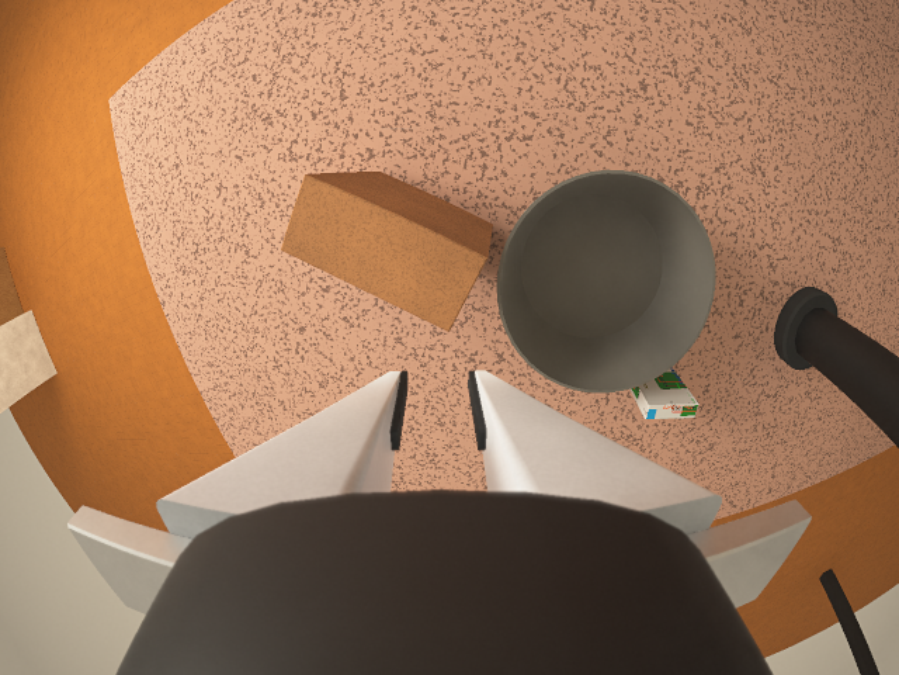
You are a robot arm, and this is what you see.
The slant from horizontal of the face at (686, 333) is 81°.
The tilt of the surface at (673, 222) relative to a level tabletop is 72°.
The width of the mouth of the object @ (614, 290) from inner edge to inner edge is 16.0 cm.
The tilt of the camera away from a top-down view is 25°.
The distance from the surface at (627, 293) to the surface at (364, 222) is 23.3 cm.
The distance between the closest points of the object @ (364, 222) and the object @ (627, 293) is 1.0 cm.
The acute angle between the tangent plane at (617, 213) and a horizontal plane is 0°.
